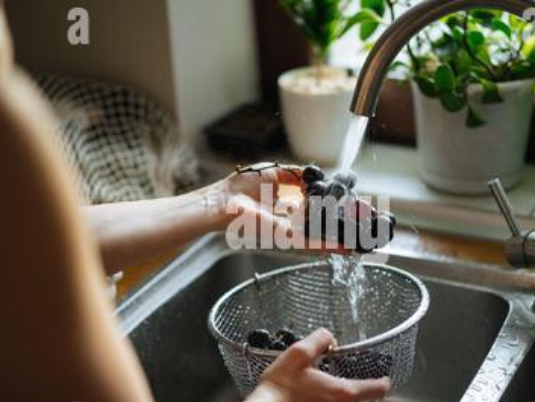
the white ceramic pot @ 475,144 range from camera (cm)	154
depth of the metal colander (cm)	146
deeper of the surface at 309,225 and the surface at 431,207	surface at 431,207
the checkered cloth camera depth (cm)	165
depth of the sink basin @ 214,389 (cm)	152
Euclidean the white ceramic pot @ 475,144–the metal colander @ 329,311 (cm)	25
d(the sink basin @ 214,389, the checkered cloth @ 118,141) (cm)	32
